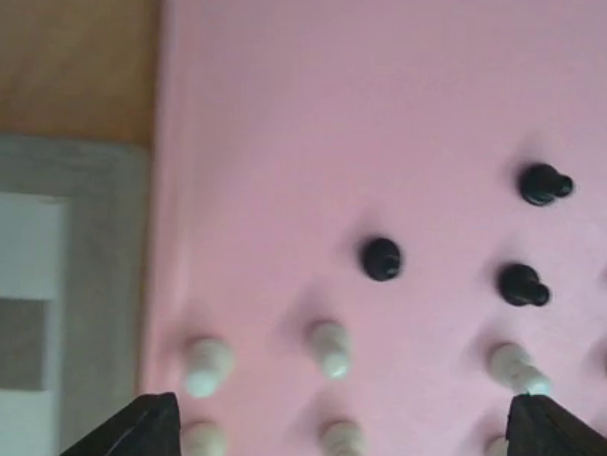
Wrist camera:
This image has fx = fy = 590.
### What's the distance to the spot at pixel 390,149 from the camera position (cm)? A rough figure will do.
21 centimeters.

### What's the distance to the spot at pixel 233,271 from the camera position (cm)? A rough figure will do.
21 centimeters.

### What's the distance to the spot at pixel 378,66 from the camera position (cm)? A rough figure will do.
20 centimeters.

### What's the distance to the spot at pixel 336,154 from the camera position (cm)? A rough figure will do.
21 centimeters.

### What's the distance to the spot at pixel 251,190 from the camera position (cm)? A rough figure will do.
21 centimeters.

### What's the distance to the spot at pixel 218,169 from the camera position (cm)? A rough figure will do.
21 centimeters.

